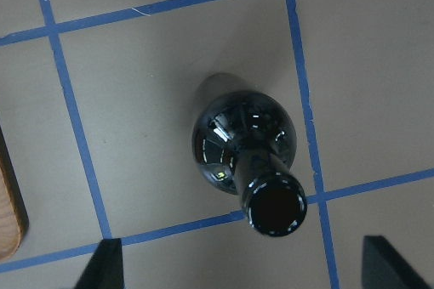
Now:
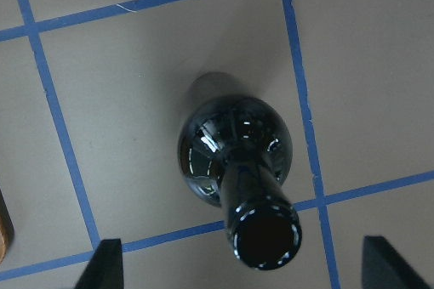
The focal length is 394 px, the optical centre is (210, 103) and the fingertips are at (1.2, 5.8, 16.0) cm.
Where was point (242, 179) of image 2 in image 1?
[251, 164]
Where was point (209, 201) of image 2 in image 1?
[221, 188]
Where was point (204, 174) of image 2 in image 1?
[217, 162]
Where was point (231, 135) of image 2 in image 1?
[242, 126]
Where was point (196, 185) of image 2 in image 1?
[209, 172]
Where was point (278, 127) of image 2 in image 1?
[284, 121]
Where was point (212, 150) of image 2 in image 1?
[224, 139]
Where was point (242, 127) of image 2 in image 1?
[251, 119]
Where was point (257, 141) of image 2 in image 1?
[266, 131]
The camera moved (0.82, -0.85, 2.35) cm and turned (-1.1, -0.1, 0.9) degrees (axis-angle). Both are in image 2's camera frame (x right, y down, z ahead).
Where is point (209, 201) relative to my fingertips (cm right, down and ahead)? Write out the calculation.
Match in image 1: (221, 188)
Lens distortion: small
With the camera's turn undone = (221, 188) rotated by (1.1, 0.1, -0.9) degrees = (223, 180)
Parallax in y = 180 - 201 = -21 px
Pixels from centre = 180 - 103 = 77 px
Depth = (focal length * move down - pixels from centre * move ahead) / parallax = (394 * (-0.85) - 77 * 2.35) / (-21) = (-334.9 - 180.95) / (-21) = -515.85 / (-21) = 24.6 cm
Right of the camera = (x - centre x) * depth / focal length = (209 - 210) * 24.6 / 394 = -0.1 cm
Down from the camera = (y - centre y) * depth / focal length = (201 - 103) * 24.6 / 394 = 6.1 cm
Offset = (right, down, depth) - fingertips = (-0.1, 6.1, 24.6) - (1.2, 5.8, 16.0) = (-1.3, 0.3, 8.6) cm
Between the fingers? no
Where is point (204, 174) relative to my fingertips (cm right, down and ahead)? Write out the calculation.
Match in image 1: (217, 162)
Lens distortion: small
With the camera's turn undone = (217, 162) rotated by (1.1, 0.1, -0.9) degrees = (219, 154)
Parallax in y = 154 - 174 = -20 px
Pixels from centre = 154 - 103 = 51 px
Depth = (focal length * move down - pixels from centre * move ahead) / parallax = (394 * (-0.85) - 51 * 2.35) / (-20) = (-334.9 - 119.85) / (-20) = -454.75 / (-20) = 22.7 cm
Right of the camera = (x - centre x) * depth / focal length = (204 - 210) * 22.7 / 394 = -0.3 cm
Down from the camera = (y - centre y) * depth / focal length = (174 - 103) * 22.7 / 394 = 4.1 cm
Offset = (right, down, depth) - fingertips = (-0.3, 4.1, 22.7) - (1.2, 5.8, 16.0) = (-1.5, -1.7, 6.7) cm
Between the fingers? no
